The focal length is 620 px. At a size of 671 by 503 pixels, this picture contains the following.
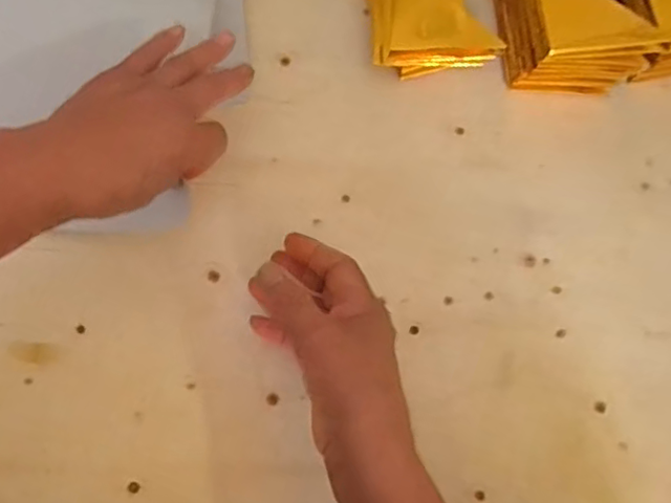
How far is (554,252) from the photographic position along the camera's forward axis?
476 mm

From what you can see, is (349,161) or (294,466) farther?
(349,161)

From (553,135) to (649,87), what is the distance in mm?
92

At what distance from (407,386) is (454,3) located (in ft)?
0.899

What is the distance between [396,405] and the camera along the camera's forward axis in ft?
1.092

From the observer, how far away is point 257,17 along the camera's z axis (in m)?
0.487

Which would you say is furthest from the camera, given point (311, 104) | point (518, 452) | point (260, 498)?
point (311, 104)

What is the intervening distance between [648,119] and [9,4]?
0.491 meters

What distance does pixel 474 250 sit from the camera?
0.465 m

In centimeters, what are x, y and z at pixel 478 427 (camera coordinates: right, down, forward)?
(8.9, 11.5, 43.1)

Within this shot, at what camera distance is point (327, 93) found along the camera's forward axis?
0.479 meters

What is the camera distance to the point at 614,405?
0.450 meters

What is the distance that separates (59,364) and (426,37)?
347mm

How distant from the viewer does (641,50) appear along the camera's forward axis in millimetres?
480

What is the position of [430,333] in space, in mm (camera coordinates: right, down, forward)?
(60, 56, 442)

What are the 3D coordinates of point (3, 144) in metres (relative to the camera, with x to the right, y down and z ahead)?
(-0.165, -0.054, 0.284)

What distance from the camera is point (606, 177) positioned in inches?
19.81

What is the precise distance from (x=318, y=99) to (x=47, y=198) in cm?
24.5

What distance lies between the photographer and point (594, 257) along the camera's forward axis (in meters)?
0.480

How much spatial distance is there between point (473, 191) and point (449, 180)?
0.018 metres

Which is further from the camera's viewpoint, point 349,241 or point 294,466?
point 349,241

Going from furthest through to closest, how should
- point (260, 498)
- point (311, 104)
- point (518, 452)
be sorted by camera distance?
1. point (311, 104)
2. point (518, 452)
3. point (260, 498)

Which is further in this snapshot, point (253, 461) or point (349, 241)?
point (349, 241)
